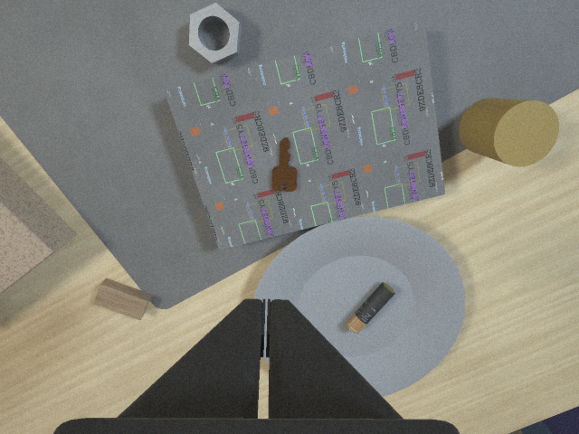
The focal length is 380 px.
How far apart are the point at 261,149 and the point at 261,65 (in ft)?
0.18

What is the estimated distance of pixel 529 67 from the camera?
28.3cm

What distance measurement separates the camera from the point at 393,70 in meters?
0.26

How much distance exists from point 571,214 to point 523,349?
0.455 feet

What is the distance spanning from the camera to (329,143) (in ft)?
0.90

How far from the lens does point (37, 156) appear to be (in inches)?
11.55

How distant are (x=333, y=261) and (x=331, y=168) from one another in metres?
0.09

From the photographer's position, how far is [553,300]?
352 millimetres

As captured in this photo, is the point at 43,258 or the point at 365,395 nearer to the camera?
the point at 365,395

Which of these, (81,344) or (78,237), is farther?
(81,344)

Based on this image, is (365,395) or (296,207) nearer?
(365,395)

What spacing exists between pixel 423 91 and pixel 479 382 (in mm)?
294

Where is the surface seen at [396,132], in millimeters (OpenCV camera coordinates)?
(77, -61, 273)

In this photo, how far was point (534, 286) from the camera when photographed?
1.135ft

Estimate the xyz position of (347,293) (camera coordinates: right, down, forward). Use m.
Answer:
(0.052, 0.068, 0.337)

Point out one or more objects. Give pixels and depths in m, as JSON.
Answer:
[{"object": "block", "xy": [122, 298], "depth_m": 0.324}, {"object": "nut", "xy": [198, 29], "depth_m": 0.254}, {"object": "key", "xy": [284, 170], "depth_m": 0.277}, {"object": "book", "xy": [330, 128], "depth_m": 0.271}, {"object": "cylinder", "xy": [509, 130], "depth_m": 0.247}, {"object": "plate", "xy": [350, 277], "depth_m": 0.332}]

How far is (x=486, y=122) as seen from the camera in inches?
10.21

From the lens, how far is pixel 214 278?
1.092 feet
